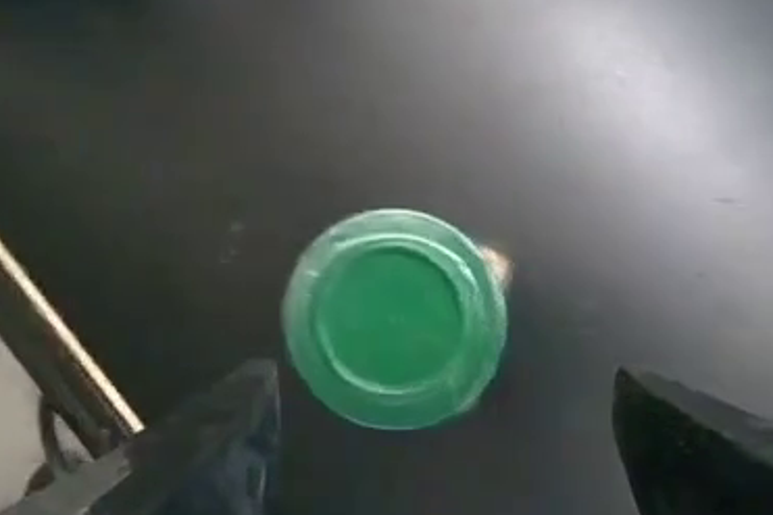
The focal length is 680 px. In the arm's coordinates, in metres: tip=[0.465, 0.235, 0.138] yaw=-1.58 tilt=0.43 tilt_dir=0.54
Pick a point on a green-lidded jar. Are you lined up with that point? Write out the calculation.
Green-lidded jar: pixel (390, 363)
Going straight down, the gripper lands at: (467, 369)
Offset right in the picture ≈ -0.016 m
Offset up in the picture ≈ 0.001 m
Picture right, in the arm's axes = (cos(yaw), sin(yaw)) = (cos(-1.58), sin(-1.58)) = (-0.009, -1.000)
Picture up, in the arm's axes = (-sin(yaw), cos(yaw)) = (1.000, -0.009)
Move = offset right × picture right + offset up × picture up = -0.016 × (-0.009, -1.000) + 0.001 × (1.000, -0.009) = (0.001, 0.016) m
New position = tip + move = (0.465, 0.235) + (0.001, 0.016) = (0.466, 0.251) m
Length of the move = √(0.001² + 0.016²) = 0.016 m
Lined up (within 0.02 m)? 0.016 < 0.02, so yes
